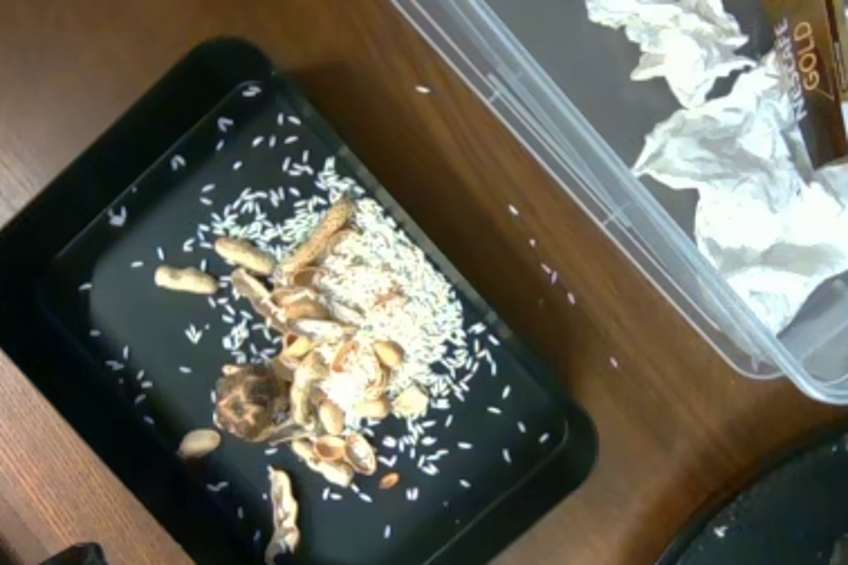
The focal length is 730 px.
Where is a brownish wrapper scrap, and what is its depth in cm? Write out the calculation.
Location: (804, 5)
Edges: (775, 45), (846, 31)
Span in pixels = √((846 - 775)² + (45 - 31)²) = 72 px
True span ≈ 3.3 cm
Depth = focal length · true span / span in pixels = 730 · 3.3 / 72 = 33.5 cm
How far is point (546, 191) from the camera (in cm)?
37.6
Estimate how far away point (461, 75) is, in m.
0.373
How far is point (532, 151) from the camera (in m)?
0.374
